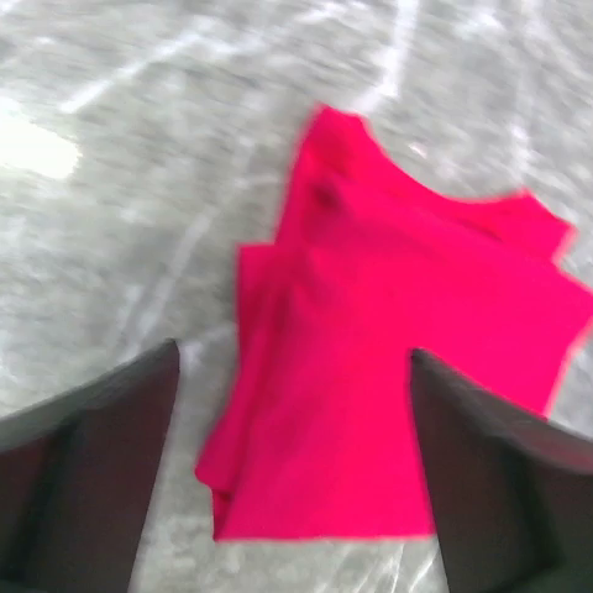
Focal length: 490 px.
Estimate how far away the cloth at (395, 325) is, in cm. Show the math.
Actual size ≈ 23.9 cm
Opposite edges: (277, 537), (464, 203)
Apparent size = sqrt((464 - 277)^2 + (537 - 203)^2) = 383 px
Depth = focal length * actual size / apparent size = 490 * 23.9 / 383 = 30.6 cm
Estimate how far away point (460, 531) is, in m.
0.095
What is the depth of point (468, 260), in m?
0.305
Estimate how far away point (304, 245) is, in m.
0.271
